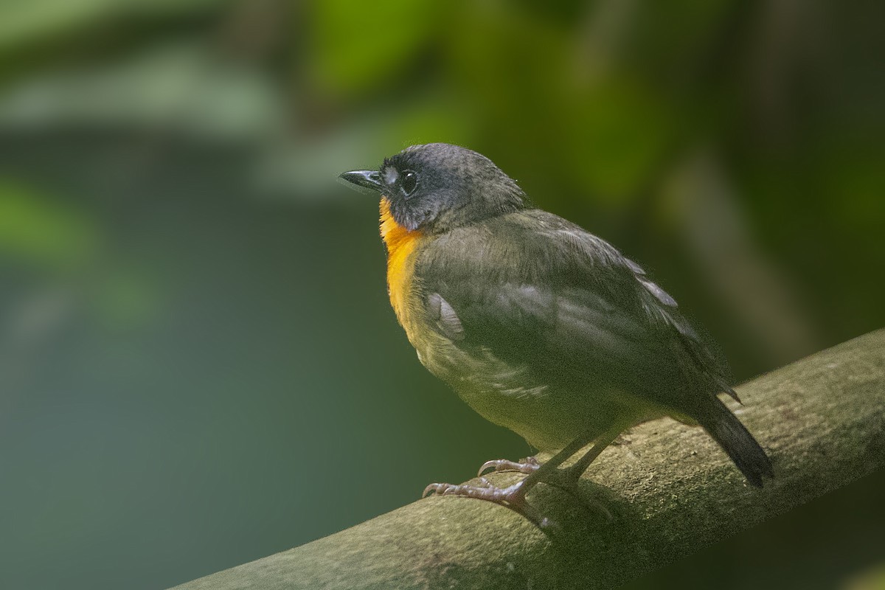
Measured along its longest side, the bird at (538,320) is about 12.3 cm.
